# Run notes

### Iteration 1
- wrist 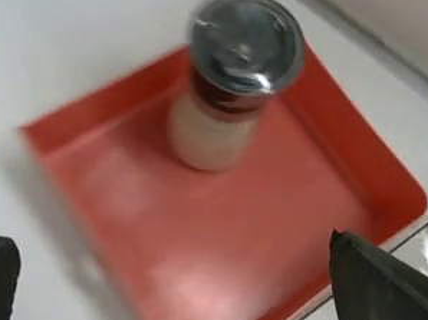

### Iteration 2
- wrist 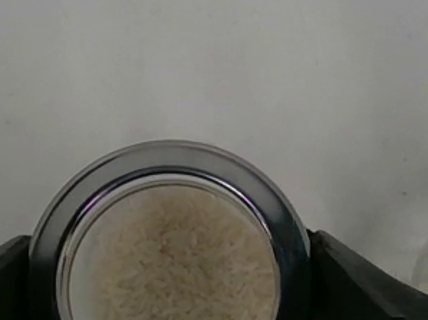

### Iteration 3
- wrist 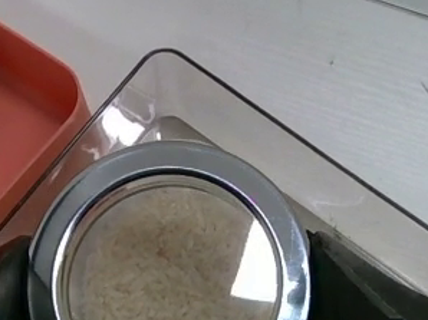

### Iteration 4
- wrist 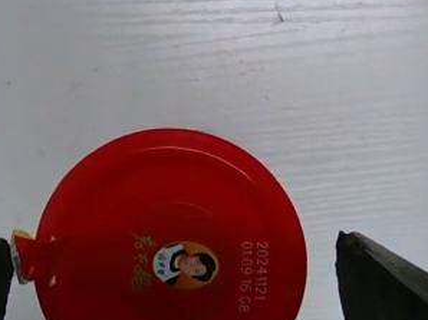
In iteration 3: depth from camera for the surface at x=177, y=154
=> 137 millimetres.
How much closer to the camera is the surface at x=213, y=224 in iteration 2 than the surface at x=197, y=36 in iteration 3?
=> 137 millimetres.
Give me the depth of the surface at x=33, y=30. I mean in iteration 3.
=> 266 millimetres.
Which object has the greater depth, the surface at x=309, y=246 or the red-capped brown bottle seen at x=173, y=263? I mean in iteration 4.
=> The surface at x=309, y=246.
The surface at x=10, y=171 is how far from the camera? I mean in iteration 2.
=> 236 millimetres.
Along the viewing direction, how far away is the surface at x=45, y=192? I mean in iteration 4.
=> 262 millimetres.
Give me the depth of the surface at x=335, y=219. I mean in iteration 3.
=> 242 millimetres.
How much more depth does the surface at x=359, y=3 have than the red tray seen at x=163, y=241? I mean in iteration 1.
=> 84 millimetres.
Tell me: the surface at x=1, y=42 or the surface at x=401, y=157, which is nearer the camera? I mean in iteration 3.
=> The surface at x=1, y=42.
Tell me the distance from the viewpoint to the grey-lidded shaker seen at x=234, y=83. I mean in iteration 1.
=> 288 millimetres.
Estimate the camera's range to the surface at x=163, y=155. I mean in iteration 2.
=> 133 millimetres.
